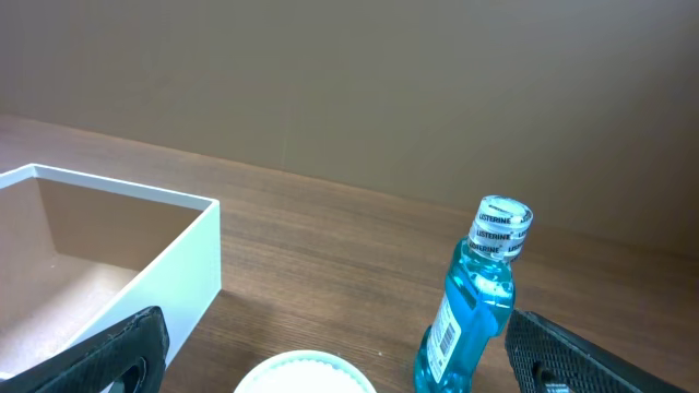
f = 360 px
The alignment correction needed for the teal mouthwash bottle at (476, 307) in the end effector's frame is 8.0 cm right and 8.2 cm down.
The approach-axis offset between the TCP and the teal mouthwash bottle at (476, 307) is 9.8 cm.
